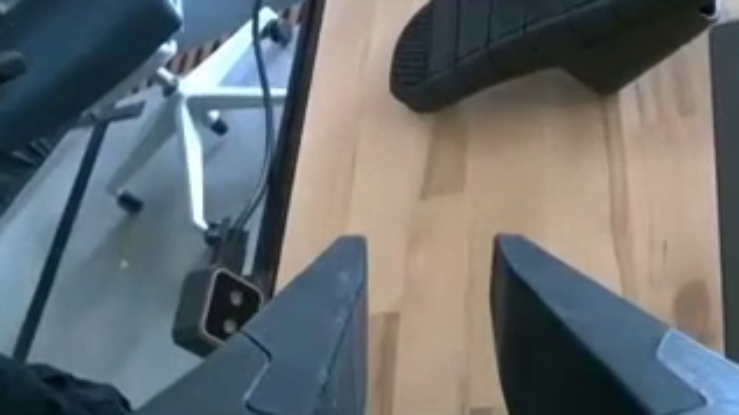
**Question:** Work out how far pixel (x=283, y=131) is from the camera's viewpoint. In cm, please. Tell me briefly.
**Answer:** Close to 56.6 cm.

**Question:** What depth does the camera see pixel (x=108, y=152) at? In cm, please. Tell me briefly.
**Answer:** Looks like 221.7 cm.

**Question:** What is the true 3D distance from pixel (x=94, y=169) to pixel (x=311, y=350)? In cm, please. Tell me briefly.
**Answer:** 228.9 cm

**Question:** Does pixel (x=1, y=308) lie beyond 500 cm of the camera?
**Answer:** No

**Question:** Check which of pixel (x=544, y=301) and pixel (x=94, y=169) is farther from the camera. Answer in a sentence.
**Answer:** That would be pixel (x=94, y=169).

